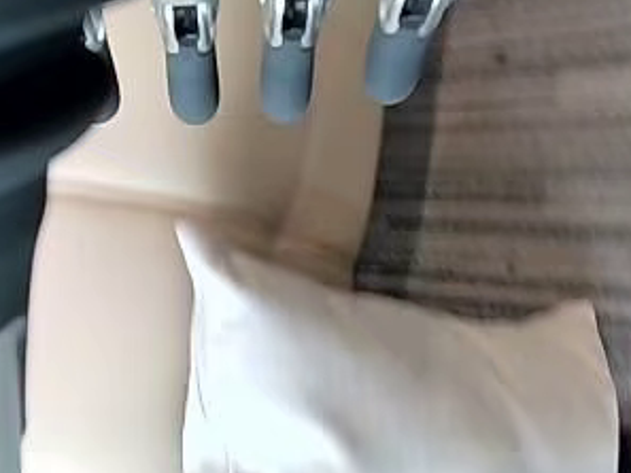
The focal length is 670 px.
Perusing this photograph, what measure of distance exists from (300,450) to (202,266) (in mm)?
124

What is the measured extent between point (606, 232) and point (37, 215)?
617 mm

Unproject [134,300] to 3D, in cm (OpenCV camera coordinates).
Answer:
(-11.0, 4.0, 40.4)

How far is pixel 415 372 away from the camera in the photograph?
438 mm

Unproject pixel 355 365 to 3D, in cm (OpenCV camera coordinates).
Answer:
(2.3, 7.7, 41.5)

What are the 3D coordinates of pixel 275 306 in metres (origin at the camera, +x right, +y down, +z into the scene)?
(-0.024, 0.043, 0.414)

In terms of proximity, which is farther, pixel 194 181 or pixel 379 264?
pixel 379 264

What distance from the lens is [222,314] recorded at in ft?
1.337

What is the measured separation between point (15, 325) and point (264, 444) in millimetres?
346

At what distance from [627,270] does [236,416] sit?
0.368 metres

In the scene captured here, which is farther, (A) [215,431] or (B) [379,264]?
(B) [379,264]

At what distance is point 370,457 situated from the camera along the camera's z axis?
39.6 centimetres

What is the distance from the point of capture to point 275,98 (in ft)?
0.596

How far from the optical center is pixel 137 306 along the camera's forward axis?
40.4 cm

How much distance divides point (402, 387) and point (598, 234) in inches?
11.04

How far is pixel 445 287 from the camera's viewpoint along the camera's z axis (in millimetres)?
660

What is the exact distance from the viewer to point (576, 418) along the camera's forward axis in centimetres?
53.1

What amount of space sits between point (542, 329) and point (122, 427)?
366 mm

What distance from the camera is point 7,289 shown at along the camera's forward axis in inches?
2.37

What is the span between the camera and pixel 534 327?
604 millimetres
